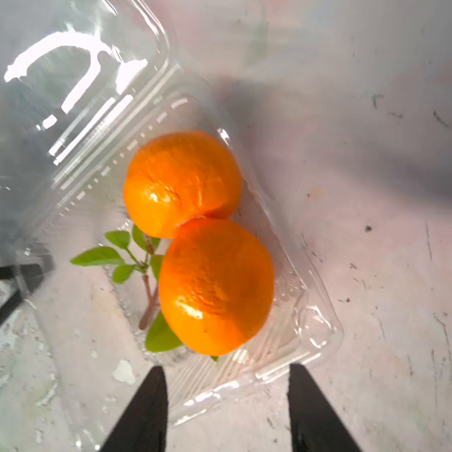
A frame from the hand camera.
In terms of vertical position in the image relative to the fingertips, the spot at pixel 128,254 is further up.
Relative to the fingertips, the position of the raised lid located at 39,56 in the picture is higher.
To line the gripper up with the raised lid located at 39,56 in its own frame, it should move 0.164 metres left and 0.069 metres up.
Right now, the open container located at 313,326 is 0.104 metres from the gripper tips.
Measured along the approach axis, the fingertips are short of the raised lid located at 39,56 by 0.242 metres.
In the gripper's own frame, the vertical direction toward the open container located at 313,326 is down.
